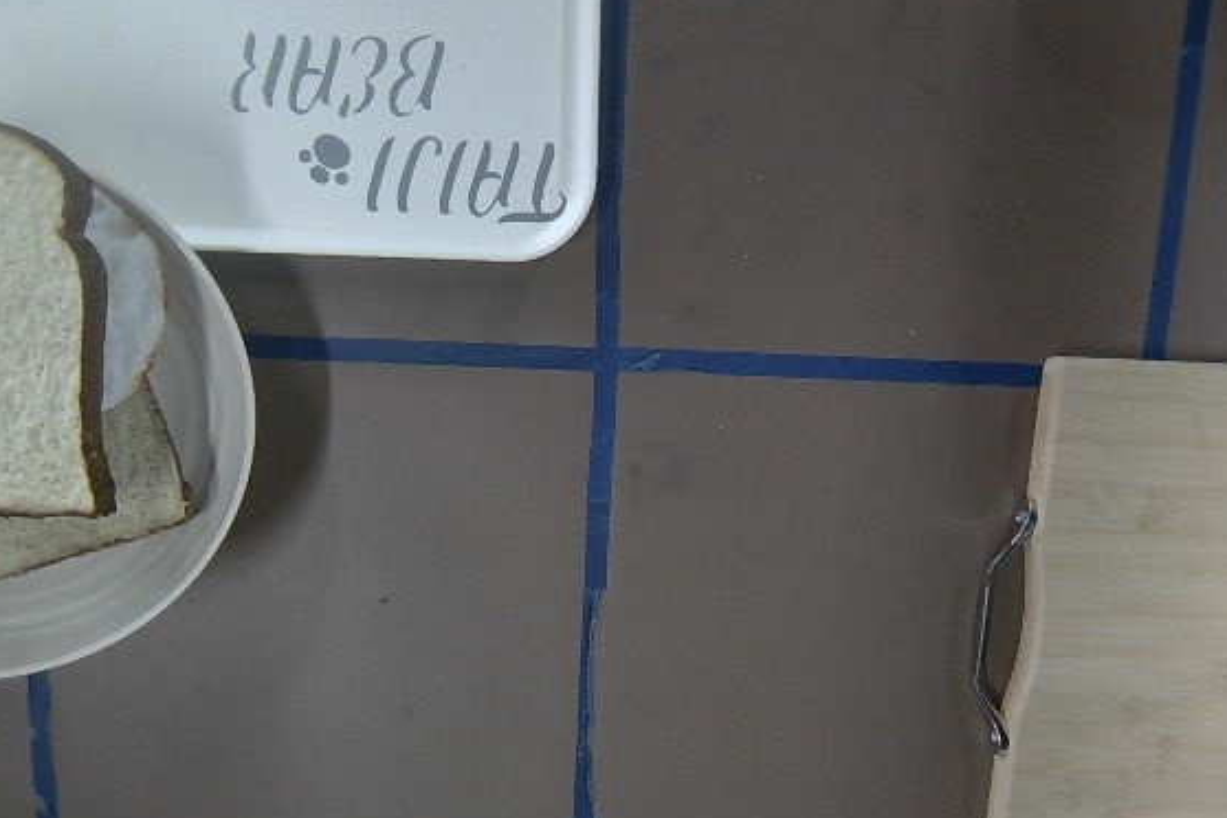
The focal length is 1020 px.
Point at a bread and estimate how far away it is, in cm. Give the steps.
Pixel: (12, 269)
Opposite edges: (17, 133), (17, 511)
Apparent size = 511 − 133 = 378 px
True size ≈ 12.0 cm
Depth = focal length × true size ÷ apparent size = 1020 × 12.0 ÷ 378 = 32.4 cm
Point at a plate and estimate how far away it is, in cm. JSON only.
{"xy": [45, 618], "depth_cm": 42.7}
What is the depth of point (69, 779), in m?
0.461
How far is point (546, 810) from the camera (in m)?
0.474
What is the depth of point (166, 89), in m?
0.403
